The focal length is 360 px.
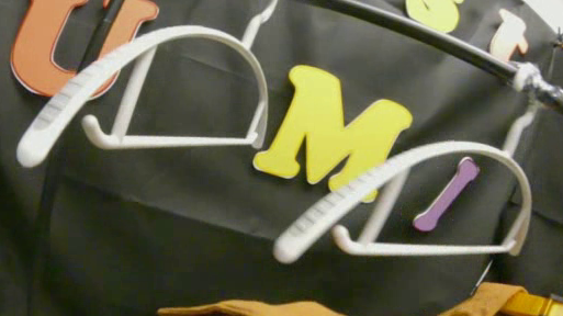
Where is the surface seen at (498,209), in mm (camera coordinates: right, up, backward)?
(631, -152, -874)

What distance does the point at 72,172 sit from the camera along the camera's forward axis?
632 millimetres

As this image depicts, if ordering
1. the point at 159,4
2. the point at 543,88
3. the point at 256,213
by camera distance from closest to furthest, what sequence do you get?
the point at 543,88, the point at 159,4, the point at 256,213

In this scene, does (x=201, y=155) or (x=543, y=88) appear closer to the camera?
(x=543, y=88)

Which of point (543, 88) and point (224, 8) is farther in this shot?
point (224, 8)

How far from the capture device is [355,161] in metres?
0.777

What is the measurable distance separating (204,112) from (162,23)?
223 millimetres

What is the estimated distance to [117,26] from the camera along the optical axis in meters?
0.590

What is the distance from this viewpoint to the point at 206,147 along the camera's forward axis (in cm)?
68.9

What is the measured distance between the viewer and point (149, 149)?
2.165ft

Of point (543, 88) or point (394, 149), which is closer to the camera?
point (543, 88)

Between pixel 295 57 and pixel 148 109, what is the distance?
315mm

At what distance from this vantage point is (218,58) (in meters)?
0.658

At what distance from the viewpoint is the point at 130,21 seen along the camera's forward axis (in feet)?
1.949

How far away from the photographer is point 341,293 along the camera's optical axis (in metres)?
0.841

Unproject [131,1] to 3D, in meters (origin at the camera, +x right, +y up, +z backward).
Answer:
(-0.282, 0.352, -0.584)

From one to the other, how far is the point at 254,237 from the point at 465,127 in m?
0.616

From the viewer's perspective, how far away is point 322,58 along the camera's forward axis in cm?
71.1

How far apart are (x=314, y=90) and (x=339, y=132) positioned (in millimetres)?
115

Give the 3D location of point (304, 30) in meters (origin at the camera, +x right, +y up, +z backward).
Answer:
(0.051, 0.300, -0.690)

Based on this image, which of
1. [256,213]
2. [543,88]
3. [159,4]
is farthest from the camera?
[256,213]

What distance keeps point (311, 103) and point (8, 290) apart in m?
0.954

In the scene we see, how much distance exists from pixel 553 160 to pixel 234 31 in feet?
3.143
